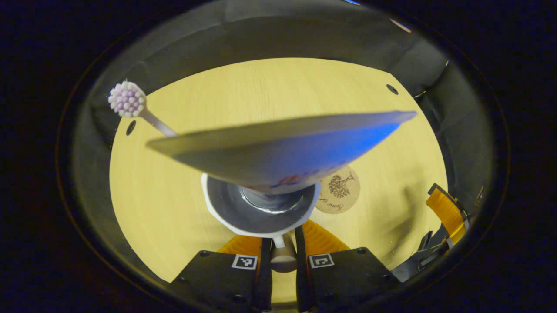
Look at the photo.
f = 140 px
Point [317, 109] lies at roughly 26 cm from the camera.
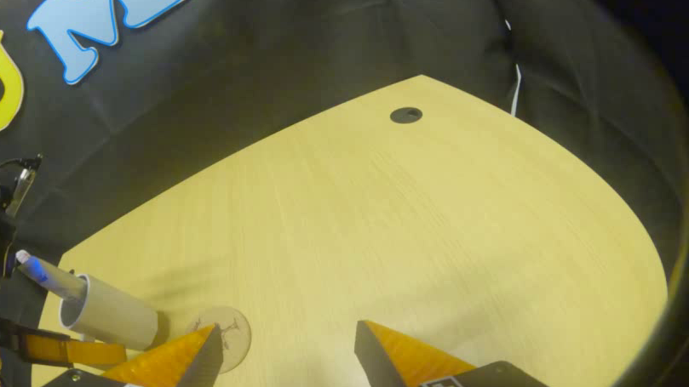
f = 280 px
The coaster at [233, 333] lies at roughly 23 cm from the camera.
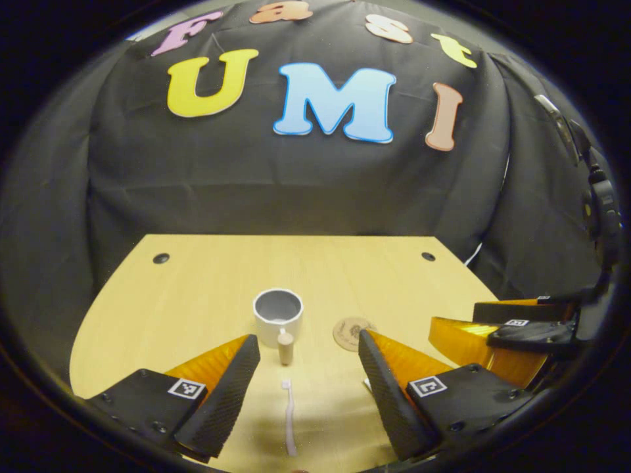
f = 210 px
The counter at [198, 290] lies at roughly 46 cm from the camera.
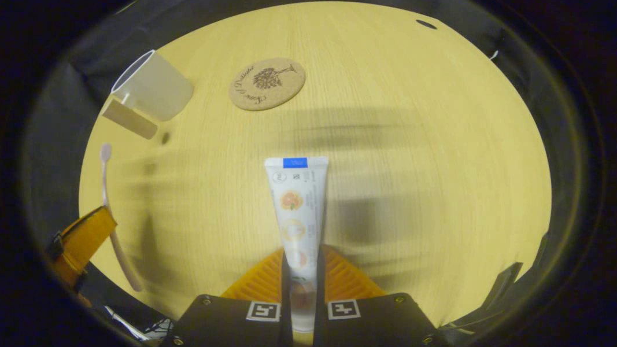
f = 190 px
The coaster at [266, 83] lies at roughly 19 cm from the camera.
